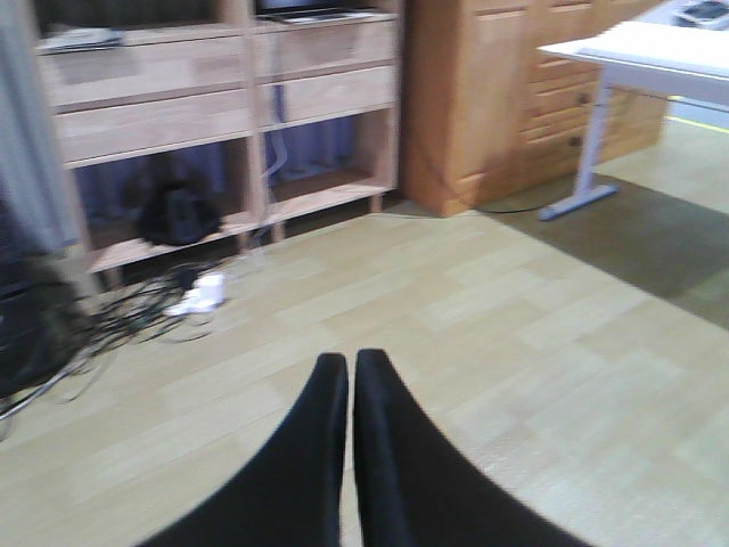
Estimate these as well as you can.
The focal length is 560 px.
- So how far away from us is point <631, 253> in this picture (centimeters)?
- Around 196.1cm.
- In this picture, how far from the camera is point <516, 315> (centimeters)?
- Around 166.8cm.
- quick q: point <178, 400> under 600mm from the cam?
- No.
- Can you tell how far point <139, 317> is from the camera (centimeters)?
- Around 168.5cm.
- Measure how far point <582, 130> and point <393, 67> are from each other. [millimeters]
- Around 1022mm.
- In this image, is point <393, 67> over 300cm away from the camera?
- No.
